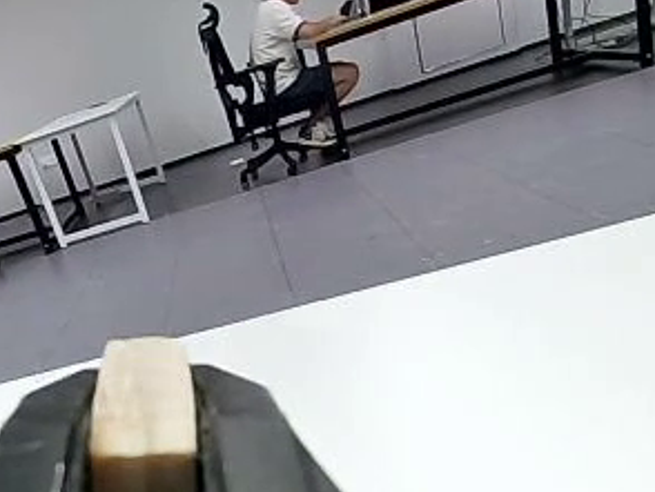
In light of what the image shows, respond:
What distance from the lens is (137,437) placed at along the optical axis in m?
0.074

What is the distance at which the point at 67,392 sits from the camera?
0.256 feet

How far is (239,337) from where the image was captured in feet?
1.412

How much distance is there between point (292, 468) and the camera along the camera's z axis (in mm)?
69

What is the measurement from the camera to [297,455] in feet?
0.235

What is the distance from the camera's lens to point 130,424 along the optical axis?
0.248 feet

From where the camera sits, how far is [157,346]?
0.093 m

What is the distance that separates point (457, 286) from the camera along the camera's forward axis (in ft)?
1.411

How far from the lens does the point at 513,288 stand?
16.39 inches
